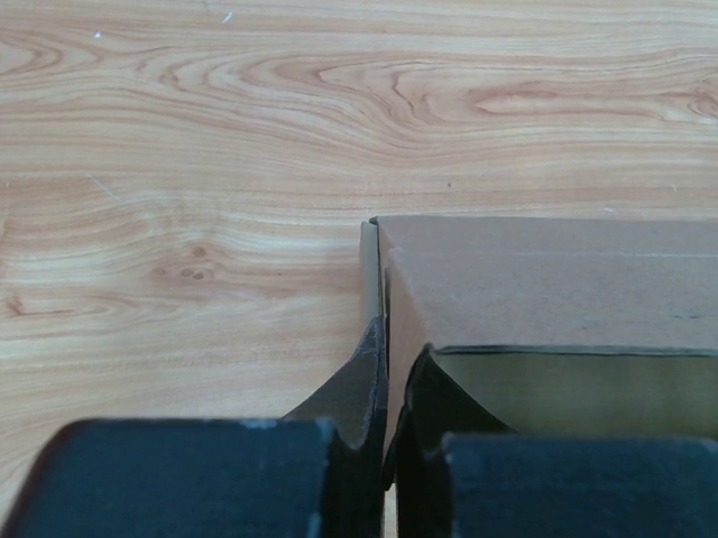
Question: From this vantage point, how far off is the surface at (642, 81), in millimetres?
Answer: 262mm

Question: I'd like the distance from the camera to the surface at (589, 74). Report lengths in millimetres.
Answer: 261mm

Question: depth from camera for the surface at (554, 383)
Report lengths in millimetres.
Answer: 221mm

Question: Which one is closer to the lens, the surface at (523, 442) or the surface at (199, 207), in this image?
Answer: The surface at (523, 442)

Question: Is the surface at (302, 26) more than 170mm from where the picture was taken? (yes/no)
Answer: Yes

